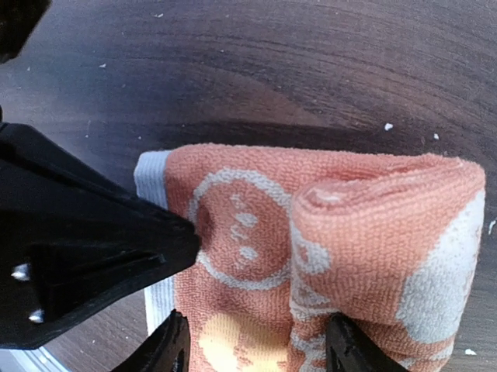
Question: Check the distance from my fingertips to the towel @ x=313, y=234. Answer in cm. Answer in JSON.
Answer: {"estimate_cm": 5.0}

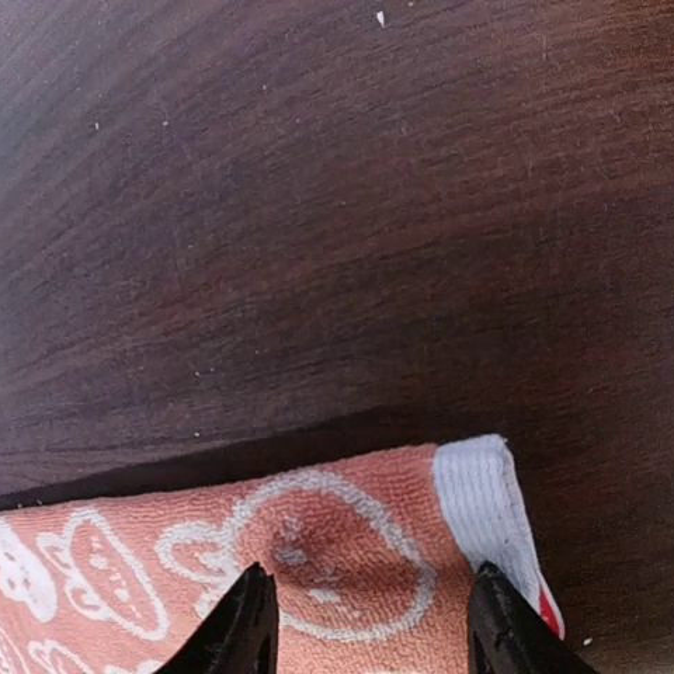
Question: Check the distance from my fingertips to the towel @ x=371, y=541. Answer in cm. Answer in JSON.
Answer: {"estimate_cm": 1.3}

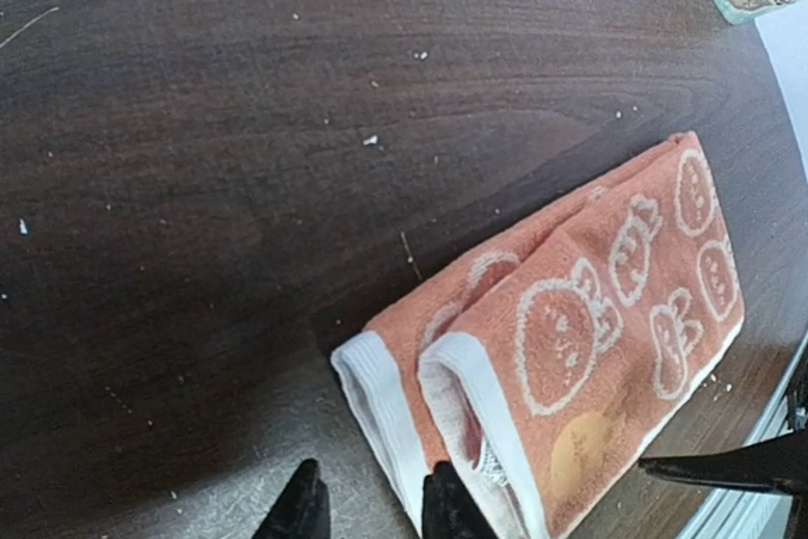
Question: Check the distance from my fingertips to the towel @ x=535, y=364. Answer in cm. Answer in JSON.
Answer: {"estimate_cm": 7.6}

